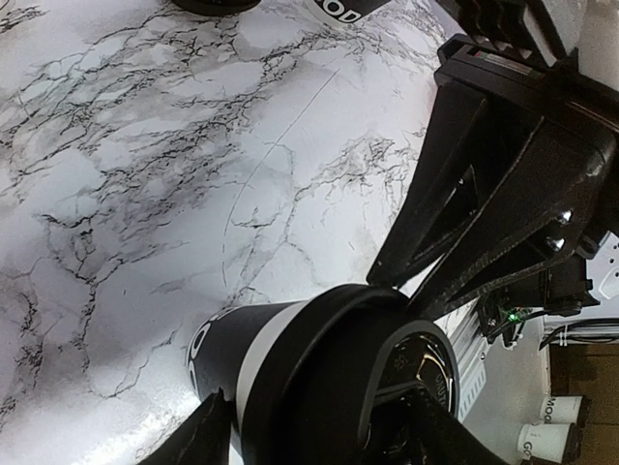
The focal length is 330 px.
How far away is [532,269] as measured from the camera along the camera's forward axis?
0.345 feet

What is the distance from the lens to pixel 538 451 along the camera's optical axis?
44.4 cm

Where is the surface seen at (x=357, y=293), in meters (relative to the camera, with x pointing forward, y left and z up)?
(0.091, -0.012, -0.015)

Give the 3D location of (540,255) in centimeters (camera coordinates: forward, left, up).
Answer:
(10.3, -8.5, -0.6)

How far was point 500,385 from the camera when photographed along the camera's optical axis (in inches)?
16.37

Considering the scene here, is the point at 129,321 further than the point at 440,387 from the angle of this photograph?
Yes

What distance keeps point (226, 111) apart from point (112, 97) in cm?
7.5

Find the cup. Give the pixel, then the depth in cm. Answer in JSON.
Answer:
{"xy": [218, 354], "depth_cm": 12.0}

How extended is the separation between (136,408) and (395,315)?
14.7cm

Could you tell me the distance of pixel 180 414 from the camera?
0.511 feet

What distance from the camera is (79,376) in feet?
0.42

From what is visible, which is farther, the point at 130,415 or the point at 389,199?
the point at 389,199

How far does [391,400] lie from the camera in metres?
0.08

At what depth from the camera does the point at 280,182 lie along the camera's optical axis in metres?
0.22

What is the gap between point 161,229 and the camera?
0.542ft

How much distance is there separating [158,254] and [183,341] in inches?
1.96

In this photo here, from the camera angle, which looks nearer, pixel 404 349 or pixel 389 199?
pixel 404 349

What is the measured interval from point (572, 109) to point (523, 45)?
35mm
